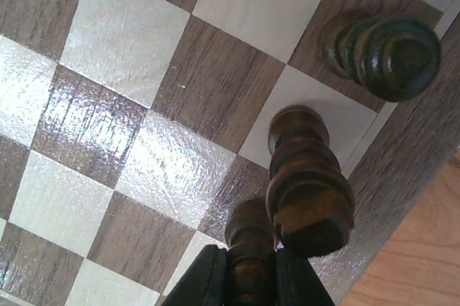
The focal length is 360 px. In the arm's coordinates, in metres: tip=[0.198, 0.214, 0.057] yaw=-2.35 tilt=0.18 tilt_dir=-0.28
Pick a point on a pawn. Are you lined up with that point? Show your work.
Pawn: at (390, 55)
Where the gripper would land: (252, 265)
Gap right in the picture ≈ 0.022 m
Gap up in the picture ≈ 0.056 m
Picture right, in the arm's axes = (cos(yaw), sin(yaw)) = (cos(-2.35), sin(-2.35)) = (-0.703, -0.711)
Picture up, in the arm's axes = (-sin(yaw), cos(yaw)) = (0.711, -0.703)
Move = gap right × picture right + gap up × picture up = 0.022 × (-0.703, -0.711) + 0.056 × (0.711, -0.703) = (0.024, -0.055) m
Target = tip + move = (0.198, 0.214) + (0.024, -0.055) = (0.222, 0.159) m
Length of the move = √(0.024² + (-0.055)²) = 0.060 m
Lined up (within 0.02 m)? 0.060 ≥ 0.02, so no
